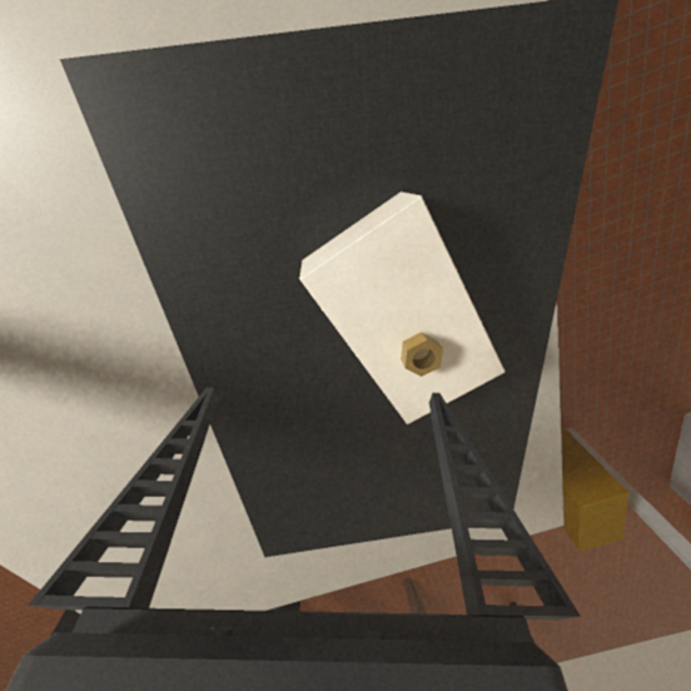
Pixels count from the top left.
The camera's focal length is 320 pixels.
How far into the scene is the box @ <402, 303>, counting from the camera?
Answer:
It's 274 mm away.
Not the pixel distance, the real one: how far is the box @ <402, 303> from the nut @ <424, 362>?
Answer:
Straight line: 60 mm.
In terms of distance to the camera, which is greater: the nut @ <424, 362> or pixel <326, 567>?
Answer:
Pixel <326, 567> is deeper.
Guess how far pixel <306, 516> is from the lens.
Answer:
I'd say 494 mm.
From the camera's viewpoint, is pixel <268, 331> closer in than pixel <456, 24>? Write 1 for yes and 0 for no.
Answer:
0
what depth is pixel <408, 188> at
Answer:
It's roughly 294 mm from the lens.
